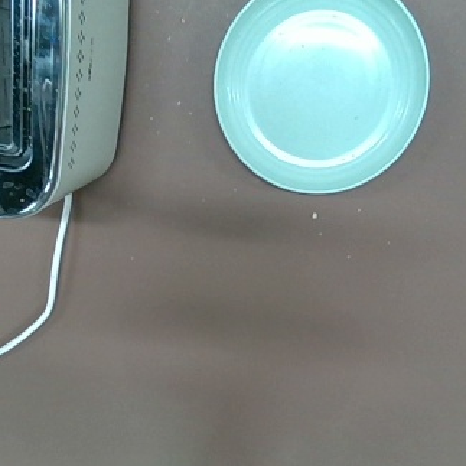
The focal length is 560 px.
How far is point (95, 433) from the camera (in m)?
0.699
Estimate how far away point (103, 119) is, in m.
0.492
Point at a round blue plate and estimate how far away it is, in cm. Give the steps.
Location: (321, 78)
Edge pixels: (214, 81), (429, 81)
Size in pixels = 429 - 214 = 215 px
Actual size ~ 19.8 cm
Depth = focal length * actual size / size in pixels = 560 * 19.8 / 215 = 51.6 cm
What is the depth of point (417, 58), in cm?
50.6
